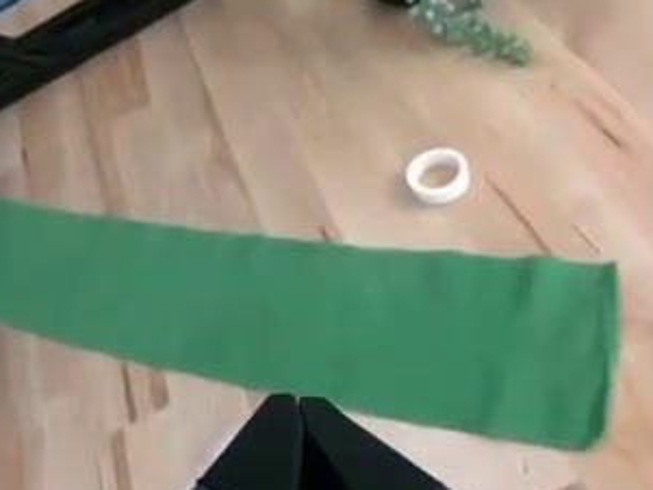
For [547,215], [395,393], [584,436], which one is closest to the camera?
[584,436]

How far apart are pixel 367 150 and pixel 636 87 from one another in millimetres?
157

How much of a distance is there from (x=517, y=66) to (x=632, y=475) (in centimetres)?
27.1

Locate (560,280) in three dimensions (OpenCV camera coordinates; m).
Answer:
(0.116, 0.019, 0.372)

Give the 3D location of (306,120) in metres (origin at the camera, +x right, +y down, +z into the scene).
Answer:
(-0.016, -0.087, 0.508)

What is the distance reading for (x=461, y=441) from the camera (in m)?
0.34

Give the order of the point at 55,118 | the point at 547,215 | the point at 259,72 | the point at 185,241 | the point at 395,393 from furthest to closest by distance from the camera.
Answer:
the point at 55,118 → the point at 259,72 → the point at 185,241 → the point at 547,215 → the point at 395,393

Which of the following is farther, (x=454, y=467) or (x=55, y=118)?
(x=55, y=118)

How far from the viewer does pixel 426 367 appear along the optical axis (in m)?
0.36

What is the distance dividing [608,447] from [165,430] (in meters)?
0.23

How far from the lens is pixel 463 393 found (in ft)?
1.15

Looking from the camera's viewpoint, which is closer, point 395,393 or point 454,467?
point 454,467

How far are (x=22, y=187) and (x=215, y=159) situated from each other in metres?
0.18

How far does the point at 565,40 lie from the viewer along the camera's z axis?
0.48m

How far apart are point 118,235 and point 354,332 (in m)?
0.20

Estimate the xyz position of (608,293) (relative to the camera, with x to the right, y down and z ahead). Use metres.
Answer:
(0.135, 0.025, 0.361)

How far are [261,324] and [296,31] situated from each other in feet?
0.89

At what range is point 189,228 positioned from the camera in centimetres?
47.7

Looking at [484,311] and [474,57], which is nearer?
[484,311]

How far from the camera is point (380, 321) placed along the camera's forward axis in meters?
0.39

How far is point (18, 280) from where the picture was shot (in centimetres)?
49.9

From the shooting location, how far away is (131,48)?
642mm

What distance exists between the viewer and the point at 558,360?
1.135 feet
